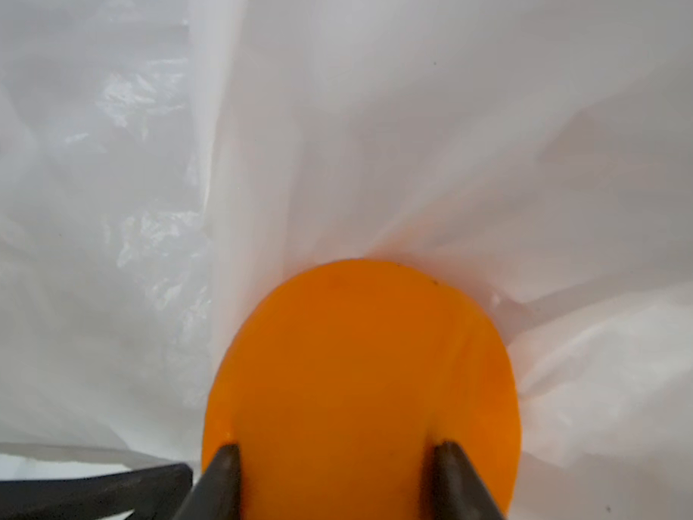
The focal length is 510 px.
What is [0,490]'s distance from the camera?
0.144 m

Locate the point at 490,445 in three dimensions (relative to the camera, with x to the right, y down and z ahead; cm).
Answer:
(3.1, 3.7, 11.8)

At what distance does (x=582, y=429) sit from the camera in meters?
0.142

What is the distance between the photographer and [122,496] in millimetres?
161

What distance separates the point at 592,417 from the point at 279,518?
8.8 centimetres

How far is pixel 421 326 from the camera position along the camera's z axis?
106 mm

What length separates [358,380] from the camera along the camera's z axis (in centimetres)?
9.8

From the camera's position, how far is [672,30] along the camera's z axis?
9.7 cm

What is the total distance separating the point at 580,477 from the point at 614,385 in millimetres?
29

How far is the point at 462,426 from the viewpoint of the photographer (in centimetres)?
10.7

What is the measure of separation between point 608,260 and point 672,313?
0.017m

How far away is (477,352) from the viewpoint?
114mm

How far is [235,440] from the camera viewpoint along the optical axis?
0.098 metres

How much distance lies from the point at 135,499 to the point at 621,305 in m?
0.148

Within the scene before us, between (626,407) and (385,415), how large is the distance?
0.074 m

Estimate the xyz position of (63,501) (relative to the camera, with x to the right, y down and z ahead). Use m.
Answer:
(-0.078, 0.061, 0.149)

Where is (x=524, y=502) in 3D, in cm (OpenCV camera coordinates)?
(5.0, 6.3, 15.7)
